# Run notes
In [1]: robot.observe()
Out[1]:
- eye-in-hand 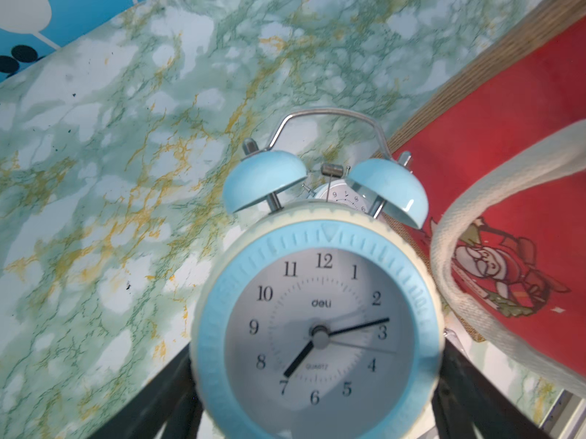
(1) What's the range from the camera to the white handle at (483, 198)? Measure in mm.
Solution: ~132mm.
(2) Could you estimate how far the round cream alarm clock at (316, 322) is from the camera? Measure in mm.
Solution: ~89mm.
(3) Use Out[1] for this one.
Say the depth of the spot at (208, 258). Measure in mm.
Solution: ~286mm.
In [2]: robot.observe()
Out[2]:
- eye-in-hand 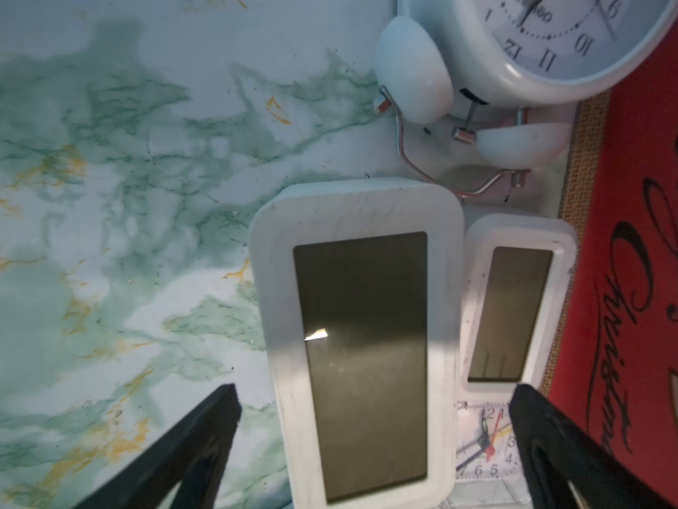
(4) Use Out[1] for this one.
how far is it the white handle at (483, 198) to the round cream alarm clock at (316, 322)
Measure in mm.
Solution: ~118mm.
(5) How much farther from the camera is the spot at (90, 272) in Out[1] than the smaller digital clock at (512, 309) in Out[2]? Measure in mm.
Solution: 152mm.
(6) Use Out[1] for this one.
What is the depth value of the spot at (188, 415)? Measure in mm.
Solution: ~84mm.
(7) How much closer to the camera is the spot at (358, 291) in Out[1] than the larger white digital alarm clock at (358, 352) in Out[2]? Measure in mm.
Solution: 21mm.
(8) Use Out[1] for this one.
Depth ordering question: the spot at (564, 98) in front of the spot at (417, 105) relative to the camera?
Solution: Yes.
